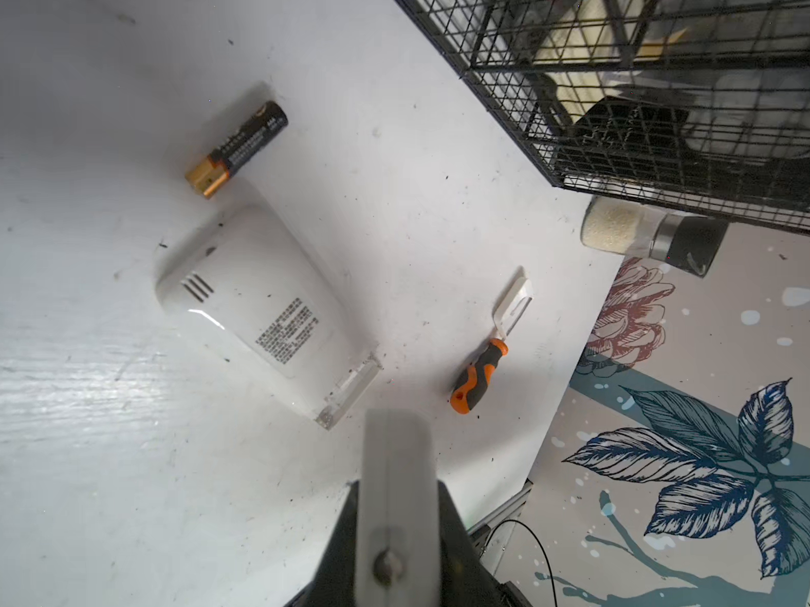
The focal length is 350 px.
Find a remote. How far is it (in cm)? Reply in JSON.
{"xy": [252, 312], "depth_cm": 14.4}
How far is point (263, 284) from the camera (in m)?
0.143
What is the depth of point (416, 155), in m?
0.201
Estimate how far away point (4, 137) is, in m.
0.094
